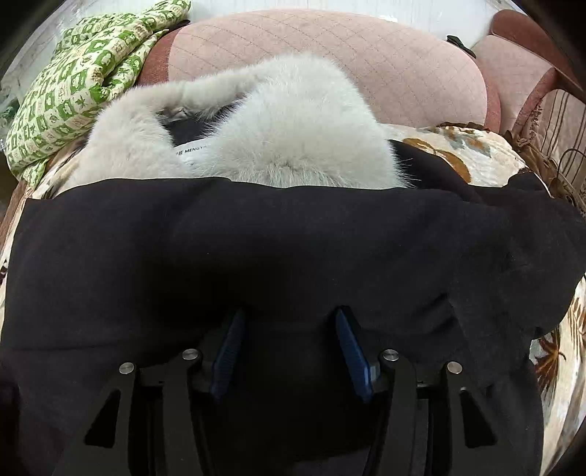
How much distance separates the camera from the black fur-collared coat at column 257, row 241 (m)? 0.097
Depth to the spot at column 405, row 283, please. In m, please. 0.102
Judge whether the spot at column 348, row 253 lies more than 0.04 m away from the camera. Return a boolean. true
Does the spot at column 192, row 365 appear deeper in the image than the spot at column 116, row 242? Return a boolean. false
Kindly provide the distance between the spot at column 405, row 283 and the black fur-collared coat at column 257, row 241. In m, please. 0.075
